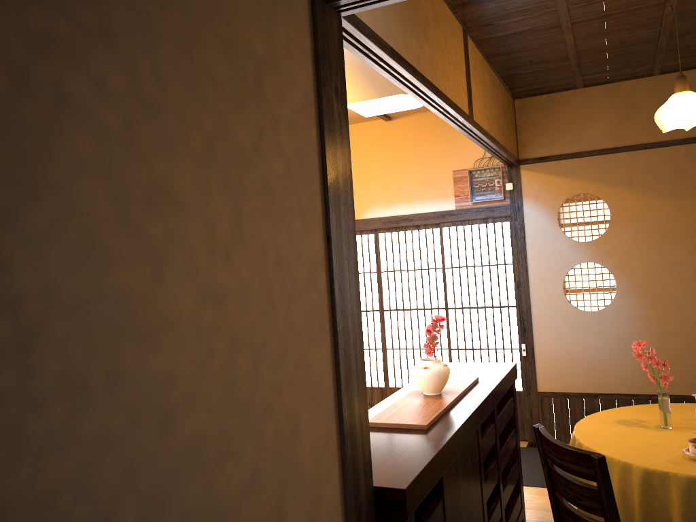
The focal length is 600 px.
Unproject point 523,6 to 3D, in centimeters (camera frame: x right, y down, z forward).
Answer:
(99, -134, 340)

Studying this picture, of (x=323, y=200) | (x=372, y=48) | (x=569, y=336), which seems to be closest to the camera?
(x=323, y=200)

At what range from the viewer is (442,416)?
2.63m

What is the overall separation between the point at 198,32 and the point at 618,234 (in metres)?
4.59

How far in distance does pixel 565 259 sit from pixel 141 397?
4736mm

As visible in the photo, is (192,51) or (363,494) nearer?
(192,51)

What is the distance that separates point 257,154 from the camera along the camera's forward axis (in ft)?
4.66

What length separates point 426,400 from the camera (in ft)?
9.36

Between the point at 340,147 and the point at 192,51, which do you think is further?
the point at 340,147

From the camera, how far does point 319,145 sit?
5.65 feet

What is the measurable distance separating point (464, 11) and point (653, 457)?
8.17ft

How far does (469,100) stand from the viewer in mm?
3601

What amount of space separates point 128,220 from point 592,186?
15.7 ft

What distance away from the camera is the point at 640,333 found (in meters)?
4.96

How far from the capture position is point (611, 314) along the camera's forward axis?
5050 mm

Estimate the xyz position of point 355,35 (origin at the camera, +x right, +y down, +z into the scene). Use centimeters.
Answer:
(2, -71, 207)

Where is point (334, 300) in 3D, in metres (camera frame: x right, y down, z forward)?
(-0.04, 0.16, 1.71)

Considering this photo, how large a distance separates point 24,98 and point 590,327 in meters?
5.03

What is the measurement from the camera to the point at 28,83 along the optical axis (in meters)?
0.87

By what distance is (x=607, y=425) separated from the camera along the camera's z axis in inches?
128

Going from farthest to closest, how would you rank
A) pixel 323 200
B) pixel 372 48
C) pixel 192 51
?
pixel 372 48 → pixel 323 200 → pixel 192 51

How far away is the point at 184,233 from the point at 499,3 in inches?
110

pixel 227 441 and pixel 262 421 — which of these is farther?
pixel 262 421
